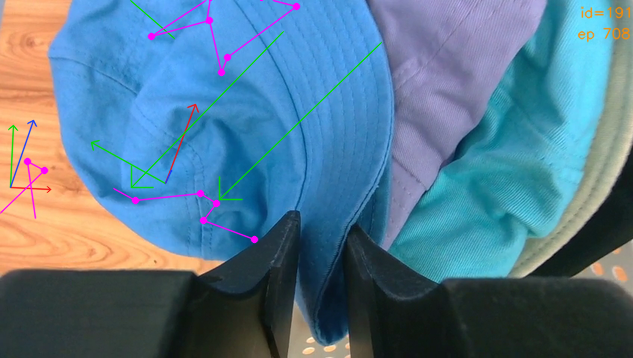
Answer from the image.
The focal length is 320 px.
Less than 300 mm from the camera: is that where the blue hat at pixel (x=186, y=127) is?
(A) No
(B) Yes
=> B
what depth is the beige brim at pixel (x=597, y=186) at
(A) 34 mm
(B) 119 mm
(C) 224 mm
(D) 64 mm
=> B
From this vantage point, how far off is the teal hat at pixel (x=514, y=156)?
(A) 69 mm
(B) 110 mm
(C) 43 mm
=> B
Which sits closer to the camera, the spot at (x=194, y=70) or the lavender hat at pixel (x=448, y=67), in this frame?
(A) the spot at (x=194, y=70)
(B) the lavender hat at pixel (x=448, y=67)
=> B
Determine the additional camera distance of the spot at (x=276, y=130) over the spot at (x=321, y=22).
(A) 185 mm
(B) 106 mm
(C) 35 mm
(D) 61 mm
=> C
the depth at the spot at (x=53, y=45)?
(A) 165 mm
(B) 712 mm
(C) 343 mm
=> A
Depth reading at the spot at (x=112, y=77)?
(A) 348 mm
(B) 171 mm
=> B
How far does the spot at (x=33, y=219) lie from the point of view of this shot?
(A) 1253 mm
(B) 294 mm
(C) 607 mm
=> B
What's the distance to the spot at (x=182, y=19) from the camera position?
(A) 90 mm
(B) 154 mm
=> B
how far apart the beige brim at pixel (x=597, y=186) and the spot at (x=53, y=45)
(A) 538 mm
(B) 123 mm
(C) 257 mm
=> C
